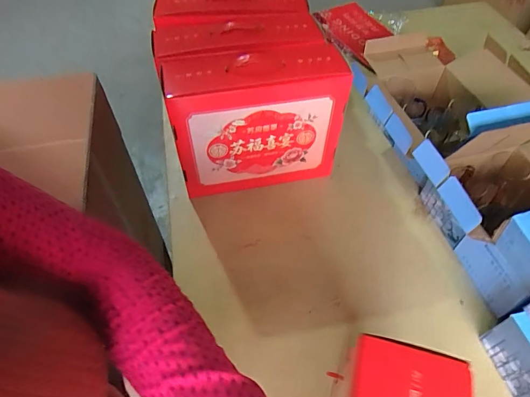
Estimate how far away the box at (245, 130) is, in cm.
78.2
